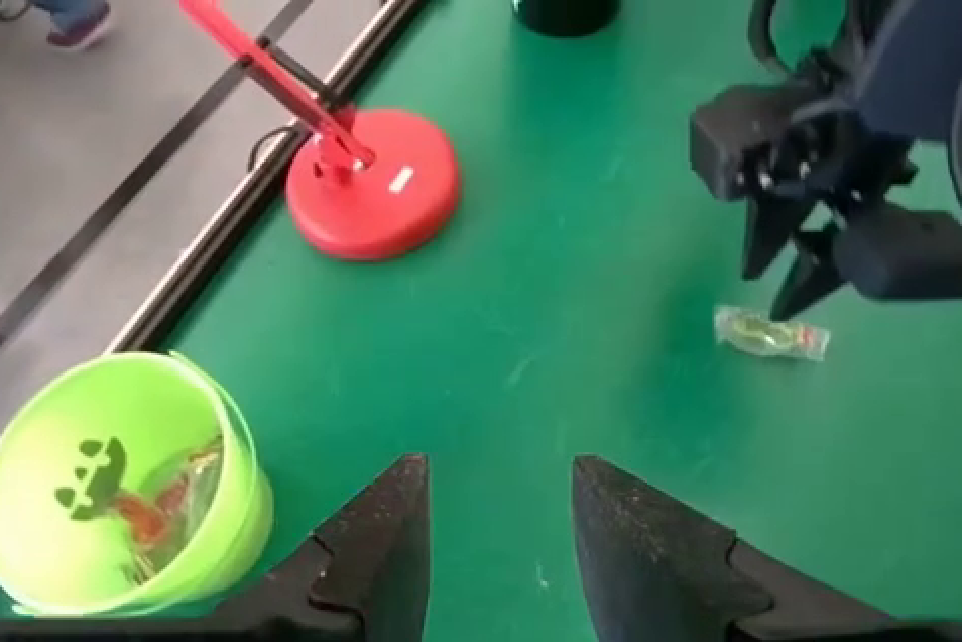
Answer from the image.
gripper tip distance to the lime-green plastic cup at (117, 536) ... 0.413 meters
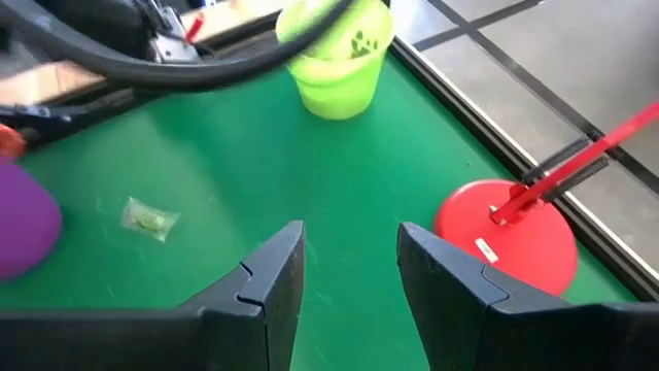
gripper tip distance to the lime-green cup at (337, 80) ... 0.321 meters
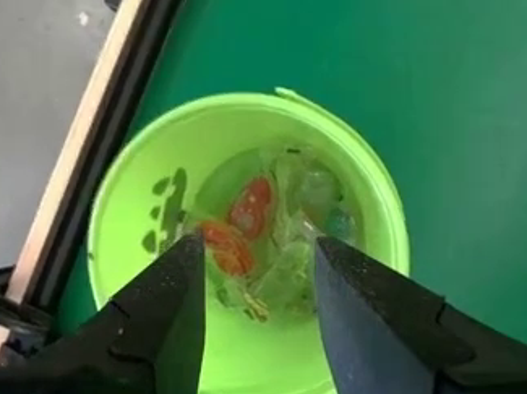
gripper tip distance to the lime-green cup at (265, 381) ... 0.173 meters
